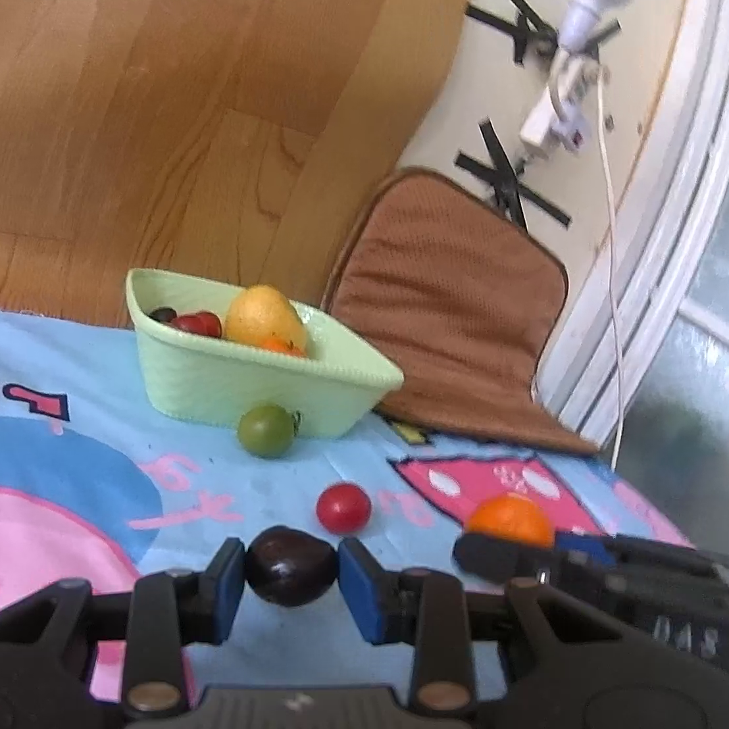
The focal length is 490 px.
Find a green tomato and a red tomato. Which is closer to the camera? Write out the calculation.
Green tomato: pixel (266, 430), depth ≈ 25.5 cm
Red tomato: pixel (343, 507), depth ≈ 22.2 cm
Comparison: 22.2 < 25.5
Closer: red tomato
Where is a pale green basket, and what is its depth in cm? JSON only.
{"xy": [204, 379], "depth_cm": 25.0}
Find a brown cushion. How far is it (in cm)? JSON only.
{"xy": [441, 281], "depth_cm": 49.7}
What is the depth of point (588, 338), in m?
0.64
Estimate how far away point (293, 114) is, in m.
0.34
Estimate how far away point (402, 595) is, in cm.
10.5
